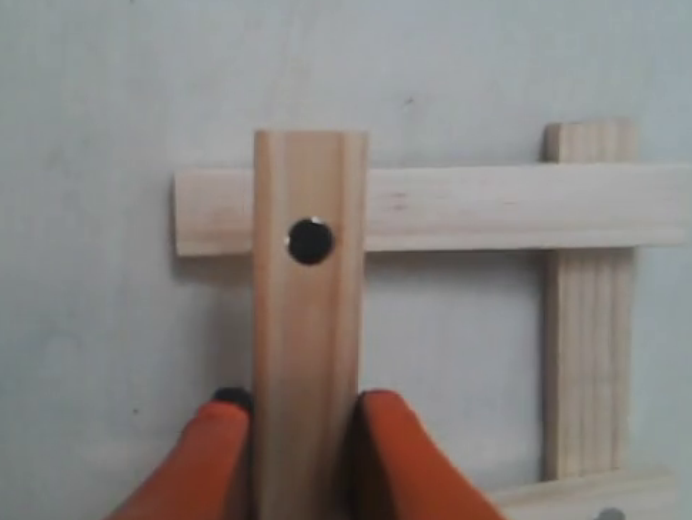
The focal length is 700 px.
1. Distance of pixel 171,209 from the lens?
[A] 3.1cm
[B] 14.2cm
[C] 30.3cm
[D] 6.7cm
[B] 14.2cm
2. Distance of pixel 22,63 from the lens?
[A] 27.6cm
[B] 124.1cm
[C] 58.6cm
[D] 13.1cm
[D] 13.1cm
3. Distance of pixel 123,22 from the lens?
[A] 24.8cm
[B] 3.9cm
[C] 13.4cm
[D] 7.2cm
[C] 13.4cm
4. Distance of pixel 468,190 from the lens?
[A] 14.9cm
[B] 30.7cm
[A] 14.9cm
